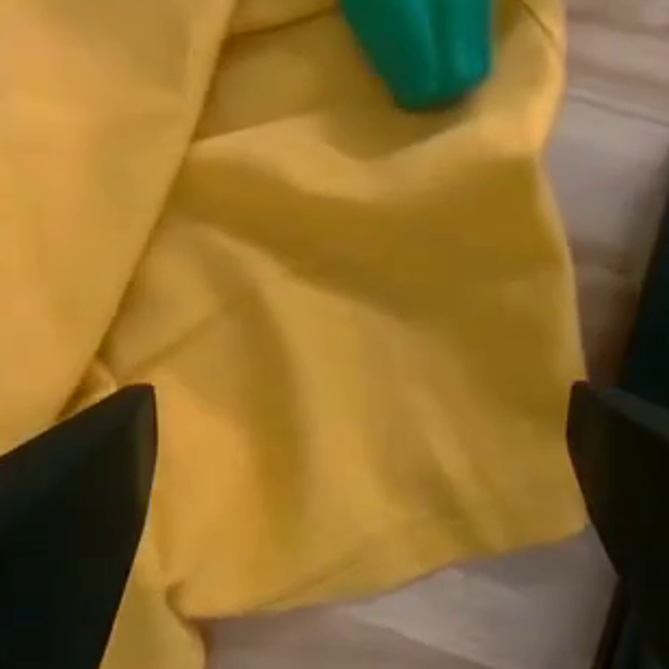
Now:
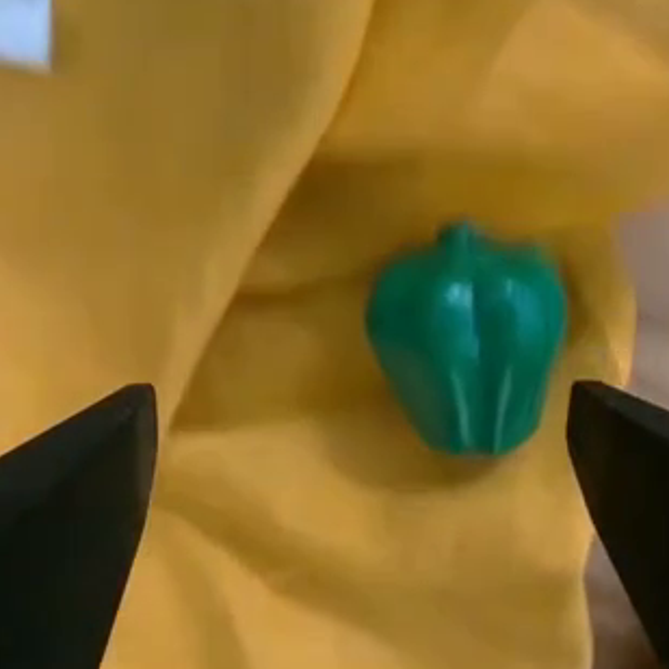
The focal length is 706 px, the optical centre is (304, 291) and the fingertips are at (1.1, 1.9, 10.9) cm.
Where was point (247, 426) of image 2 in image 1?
[257, 125]
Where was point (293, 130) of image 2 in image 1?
out of view
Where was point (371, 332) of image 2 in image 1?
[344, 14]
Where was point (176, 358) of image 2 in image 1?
[193, 56]
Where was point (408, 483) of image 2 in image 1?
[393, 146]
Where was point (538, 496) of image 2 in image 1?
[497, 114]
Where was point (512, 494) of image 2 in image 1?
[476, 121]
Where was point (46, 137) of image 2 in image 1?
out of view
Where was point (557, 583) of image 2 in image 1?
[523, 163]
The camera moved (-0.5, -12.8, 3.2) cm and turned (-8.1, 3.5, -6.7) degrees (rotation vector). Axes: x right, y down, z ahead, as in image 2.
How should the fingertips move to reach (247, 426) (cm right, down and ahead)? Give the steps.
Same point in image 1: (257, 125)
Lens distortion: small
With the camera's turn undone = (257, 125) rotated by (8.1, -3.5, 6.7) degrees = (237, 7)
Parallax in y = 7 − 426 = -419 px
Pixels from centre = 7 − 291 = -284 px
Depth = (focal length × move down − pixels from centre × move ahead) / parallax = (706 × (-12.8) − (-284) × 3.2) / (-419) = (-9036.8 − (-908.8)) / (-419) = -8128 / (-419) = 19.4 cm
Right of the camera = (x − centre x) × depth / focal length = (247 − 304) × 19.4 / 706 = -1.6 cm
Down from the camera = (y − centre y) × depth / focal length = (426 − 291) × 19.4 / 706 = 3.7 cm
Offset = (right, down, depth) − fingertips = (-1.6, 3.7, 19.4) − (1.1, 1.9, 10.9) = (-2.7, 1.8, 8.5) cm
Is that point where the fingertips would close? no
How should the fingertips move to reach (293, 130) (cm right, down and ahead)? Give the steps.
Same point in image 1: out of view, so can't triangulate
Estimated depth ≈ 16.1 cm
Right of the camera = (x − centre x) × depth / focal length = (293 − 304) × 16.1 / 706 = -0.3 cm
Down from the camera = (y − centre y) × depth / focal length = (130 − 291) × 16.1 / 706 = -3.7 cm
Offset = (right, down, depth) − fingertips = (-0.3, -3.7, 16.1) − (1.1, 1.9, 10.9) = (-1.4, -5.6, 5.2) cm
Is that point where the fingertips would close? no
